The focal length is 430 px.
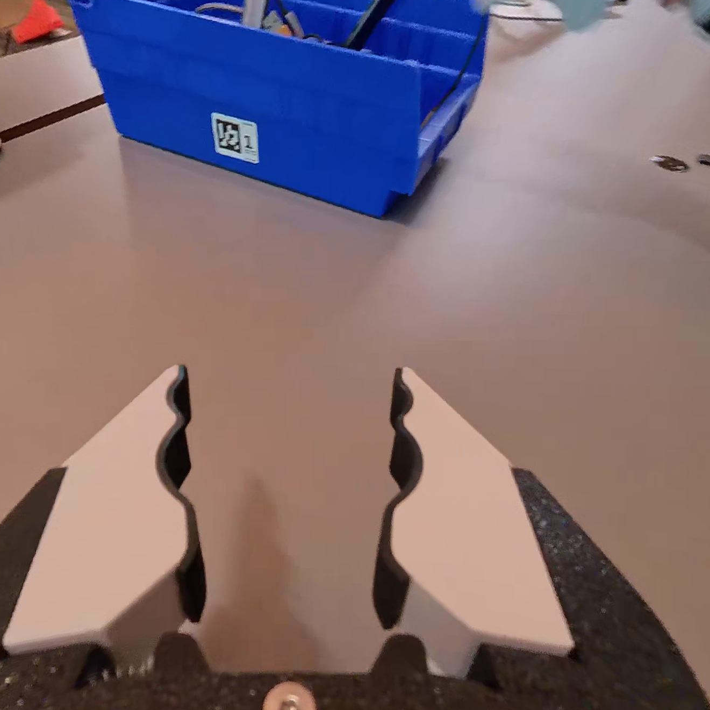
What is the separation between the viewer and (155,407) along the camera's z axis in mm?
102

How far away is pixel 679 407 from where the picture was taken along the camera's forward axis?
0.913 ft

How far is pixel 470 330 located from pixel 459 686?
0.259 metres

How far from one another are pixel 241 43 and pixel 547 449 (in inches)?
12.66

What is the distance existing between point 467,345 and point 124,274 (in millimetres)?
227

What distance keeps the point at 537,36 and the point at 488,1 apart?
2.027ft

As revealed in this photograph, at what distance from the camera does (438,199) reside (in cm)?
40.9

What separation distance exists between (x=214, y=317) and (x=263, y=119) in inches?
6.85

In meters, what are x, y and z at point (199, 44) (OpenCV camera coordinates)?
(-0.113, -0.213, 0.323)

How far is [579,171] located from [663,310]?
7.97 inches

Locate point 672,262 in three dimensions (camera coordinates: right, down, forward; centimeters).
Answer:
(23.9, -6.5, 39.1)

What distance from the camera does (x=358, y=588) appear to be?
170 millimetres

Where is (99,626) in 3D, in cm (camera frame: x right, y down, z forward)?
(-3.6, 3.9, 5.2)

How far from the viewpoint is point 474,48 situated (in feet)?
1.429

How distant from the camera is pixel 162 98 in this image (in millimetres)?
365

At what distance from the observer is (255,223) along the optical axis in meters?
0.343

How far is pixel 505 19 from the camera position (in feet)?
3.014

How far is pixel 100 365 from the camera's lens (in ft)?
0.734
